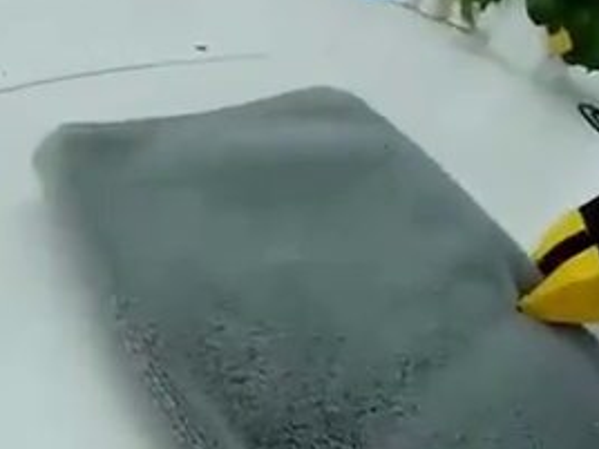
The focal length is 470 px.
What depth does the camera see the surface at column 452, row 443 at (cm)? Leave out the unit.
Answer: 12.9
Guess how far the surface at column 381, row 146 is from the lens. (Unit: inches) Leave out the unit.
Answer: 9.3
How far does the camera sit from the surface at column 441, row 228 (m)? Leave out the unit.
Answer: 0.204
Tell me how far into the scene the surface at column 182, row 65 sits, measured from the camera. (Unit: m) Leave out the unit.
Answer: 0.330
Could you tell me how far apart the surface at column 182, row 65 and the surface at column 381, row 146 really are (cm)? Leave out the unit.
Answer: 17.6
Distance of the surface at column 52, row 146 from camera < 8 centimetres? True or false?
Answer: false
